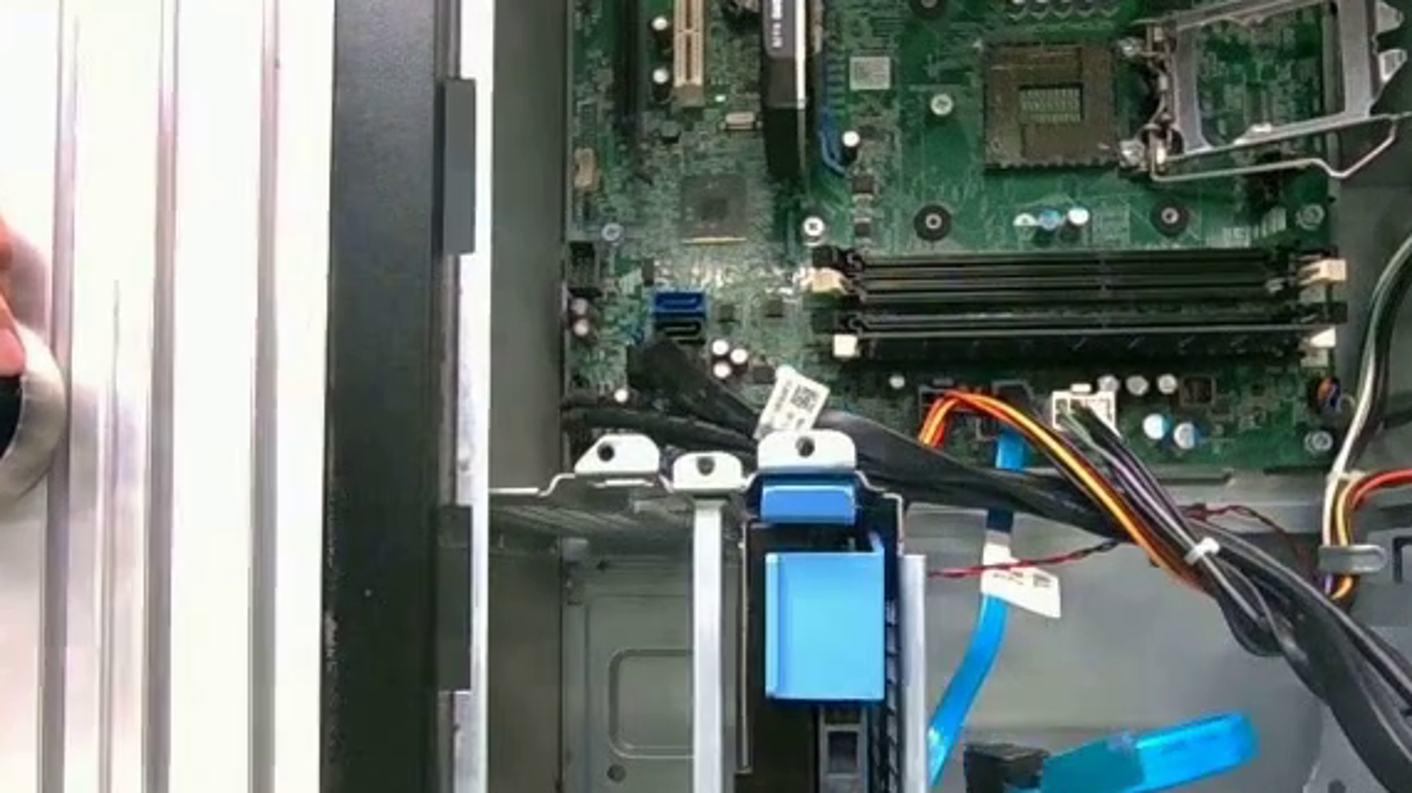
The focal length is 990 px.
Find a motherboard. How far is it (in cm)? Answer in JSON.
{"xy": [860, 169], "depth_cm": 32.0}
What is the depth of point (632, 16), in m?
0.32
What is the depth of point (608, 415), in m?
0.28
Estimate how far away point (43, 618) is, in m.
0.35
